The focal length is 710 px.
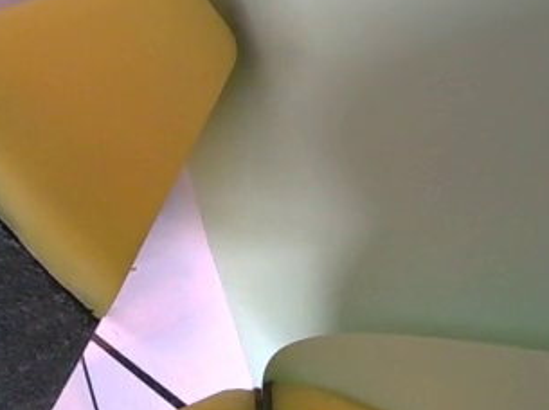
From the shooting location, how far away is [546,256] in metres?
0.07

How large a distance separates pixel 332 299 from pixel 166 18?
0.141 feet

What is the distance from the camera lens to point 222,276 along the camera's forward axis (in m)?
0.12

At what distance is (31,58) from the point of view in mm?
71

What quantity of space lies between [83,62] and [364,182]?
0.04m

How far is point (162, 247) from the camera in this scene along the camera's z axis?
137mm

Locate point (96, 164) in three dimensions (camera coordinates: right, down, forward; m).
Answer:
(-0.019, -0.004, 0.073)

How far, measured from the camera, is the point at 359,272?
9.1 centimetres

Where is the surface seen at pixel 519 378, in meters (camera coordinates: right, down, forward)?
(0.025, 0.018, 0.074)

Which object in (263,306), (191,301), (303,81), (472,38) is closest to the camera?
(472,38)

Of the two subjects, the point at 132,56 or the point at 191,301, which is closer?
the point at 132,56

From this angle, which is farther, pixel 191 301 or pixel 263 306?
pixel 191 301

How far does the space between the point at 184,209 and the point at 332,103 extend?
4.9 cm

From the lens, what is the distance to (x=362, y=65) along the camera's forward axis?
0.08 m

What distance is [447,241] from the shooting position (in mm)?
76

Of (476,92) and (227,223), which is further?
(227,223)

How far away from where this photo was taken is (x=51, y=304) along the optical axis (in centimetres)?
7.3

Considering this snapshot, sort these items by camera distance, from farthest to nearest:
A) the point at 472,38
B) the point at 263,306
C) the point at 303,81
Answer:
the point at 263,306
the point at 303,81
the point at 472,38

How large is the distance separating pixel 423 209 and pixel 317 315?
0.099ft

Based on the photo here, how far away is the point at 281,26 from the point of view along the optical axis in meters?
0.09

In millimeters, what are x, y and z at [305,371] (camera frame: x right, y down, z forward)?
(4, 22, 97)

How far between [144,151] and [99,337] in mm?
125
